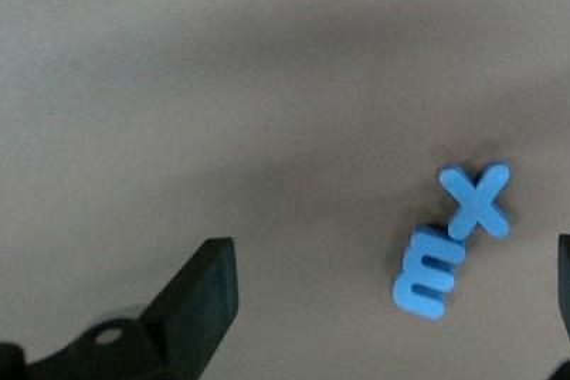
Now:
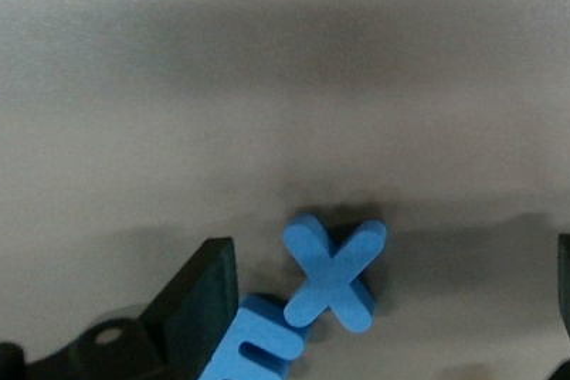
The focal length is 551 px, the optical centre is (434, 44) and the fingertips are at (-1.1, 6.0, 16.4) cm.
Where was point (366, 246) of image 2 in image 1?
[498, 175]
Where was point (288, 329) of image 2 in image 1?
[452, 242]
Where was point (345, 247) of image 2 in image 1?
[483, 179]
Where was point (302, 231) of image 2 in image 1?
[452, 175]
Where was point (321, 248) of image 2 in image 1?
[467, 184]
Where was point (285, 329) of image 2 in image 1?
[451, 242]
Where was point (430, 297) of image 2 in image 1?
[544, 205]
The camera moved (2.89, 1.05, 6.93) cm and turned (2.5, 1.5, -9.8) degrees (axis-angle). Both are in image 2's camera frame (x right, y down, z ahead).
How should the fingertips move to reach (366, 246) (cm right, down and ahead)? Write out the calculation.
Same point in image 1: (498, 175)
Lens distortion: small
With the camera's turn undone = (498, 175) rotated by (-2.5, -1.5, 9.8) degrees = (459, 208)
Shift in x = 459 - 366 = 93 px
Pixels from centre = 459 - 434 = 25 px
Depth = (focal length * move right - pixels from centre * move ahead) / shift = (551 * 2.89 - 25 * 6.93) / 93 = (1592.39 - 173.25) / 93 = 1419.14 / 93 = 15.3 cm
Right of the camera = (x - centre x) * depth / focal length = (366 - 434) * 15.3 / 551 = -1.9 cm
Down from the camera = (y - centre y) * depth / focal length = (246 - 44) * 15.3 / 551 = 5.6 cm
From the fingertips = (right, down, depth) - fingertips = (-1.9, 5.6, 15.3) - (-1.1, 6.0, 16.4) = (-0.8, -0.4, -1.1) cm
Between the fingers? yes
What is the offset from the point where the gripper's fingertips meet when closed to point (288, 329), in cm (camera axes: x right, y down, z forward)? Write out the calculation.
Same point in image 1: (452, 242)
Lens distortion: small
With the camera's turn undone = (452, 242) rotated by (-2.5, -1.5, 9.8) degrees = (401, 268)
Shift in x = 401 - 288 = 113 px
Pixels from centre = 401 - 434 = -33 px
Depth = (focal length * move right - pixels from centre * move ahead) / shift = (551 * 2.89 - (-33) * 6.93) / 113 = (1592.39 - (-228.69)) / 113 = 1821.08 / 113 = 16.1 cm
Right of the camera = (x - centre x) * depth / focal length = (288 - 434) * 16.1 / 551 = -4.3 cm
Down from the camera = (y - centre y) * depth / focal length = (329 - 44) * 16.1 / 551 = 8.3 cm
From the fingertips = (right, down, depth) - fingertips = (-4.3, 8.3, 16.1) - (-1.1, 6.0, 16.4) = (-3.2, 2.3, -0.3) cm
Between the fingers? no
